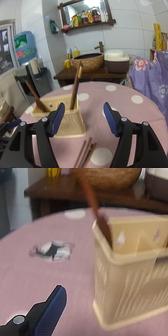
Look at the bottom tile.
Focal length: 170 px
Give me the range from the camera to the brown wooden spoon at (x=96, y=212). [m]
0.175
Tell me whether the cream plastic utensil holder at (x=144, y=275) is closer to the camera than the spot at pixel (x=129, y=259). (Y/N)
N
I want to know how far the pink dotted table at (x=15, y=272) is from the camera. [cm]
33.3
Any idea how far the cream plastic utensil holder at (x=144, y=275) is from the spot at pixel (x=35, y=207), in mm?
866
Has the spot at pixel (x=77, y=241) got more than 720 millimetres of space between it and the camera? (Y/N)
N
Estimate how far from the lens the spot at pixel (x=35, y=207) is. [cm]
90.6
